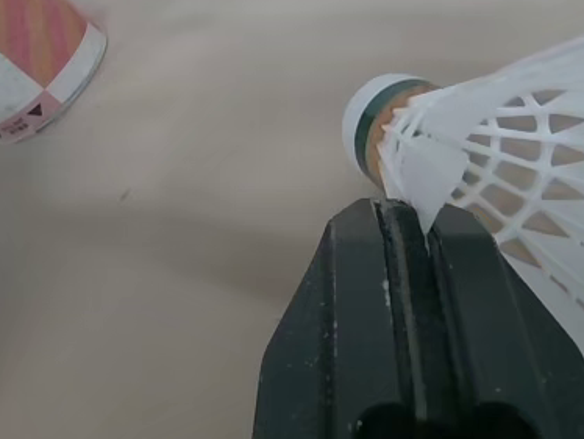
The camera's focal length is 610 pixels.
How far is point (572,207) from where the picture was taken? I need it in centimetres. 11.0
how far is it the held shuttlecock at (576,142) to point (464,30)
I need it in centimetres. 6.7
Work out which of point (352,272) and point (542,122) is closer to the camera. point (352,272)
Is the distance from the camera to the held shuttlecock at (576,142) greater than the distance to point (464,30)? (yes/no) no
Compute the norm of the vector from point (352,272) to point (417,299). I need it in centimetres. 0.8
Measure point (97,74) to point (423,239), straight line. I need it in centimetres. 21.7
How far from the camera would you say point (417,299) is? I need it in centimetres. 6.8
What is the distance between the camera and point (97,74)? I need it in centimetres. 26.5
